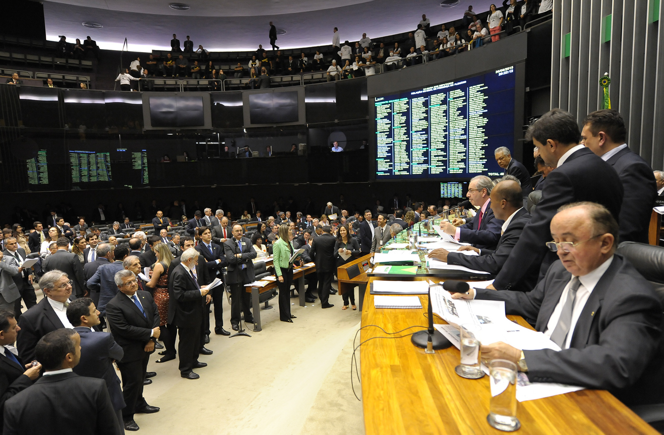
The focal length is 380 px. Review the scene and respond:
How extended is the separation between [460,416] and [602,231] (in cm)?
89

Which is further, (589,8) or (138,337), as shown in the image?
(589,8)

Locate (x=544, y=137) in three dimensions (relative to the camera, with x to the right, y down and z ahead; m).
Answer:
(1.19, -0.45, 2.15)

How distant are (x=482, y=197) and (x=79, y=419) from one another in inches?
127

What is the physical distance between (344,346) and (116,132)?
15.3 metres

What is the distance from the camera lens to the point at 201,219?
10602 millimetres

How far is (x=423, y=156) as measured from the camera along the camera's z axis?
38.2 ft

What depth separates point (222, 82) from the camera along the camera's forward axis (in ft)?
55.4

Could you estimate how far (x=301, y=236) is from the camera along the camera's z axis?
929 cm

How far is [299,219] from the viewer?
1330 cm

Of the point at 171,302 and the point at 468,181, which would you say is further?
the point at 468,181

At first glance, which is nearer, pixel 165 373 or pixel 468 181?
pixel 165 373

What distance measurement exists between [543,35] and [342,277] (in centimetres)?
732

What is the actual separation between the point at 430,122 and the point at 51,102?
14.3m

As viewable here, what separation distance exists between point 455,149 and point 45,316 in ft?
32.8

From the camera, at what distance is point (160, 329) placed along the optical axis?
5.19 metres

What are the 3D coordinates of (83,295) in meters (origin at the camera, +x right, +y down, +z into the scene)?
(-3.84, 1.20, 5.95)

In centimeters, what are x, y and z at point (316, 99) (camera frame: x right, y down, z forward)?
(-64, -483, 1579)

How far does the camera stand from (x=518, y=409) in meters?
1.15

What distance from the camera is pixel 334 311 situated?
747 cm

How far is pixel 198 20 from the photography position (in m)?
19.8

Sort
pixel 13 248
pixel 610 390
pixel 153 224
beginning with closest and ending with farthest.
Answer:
pixel 610 390, pixel 13 248, pixel 153 224

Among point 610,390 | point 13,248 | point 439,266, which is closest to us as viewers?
point 610,390
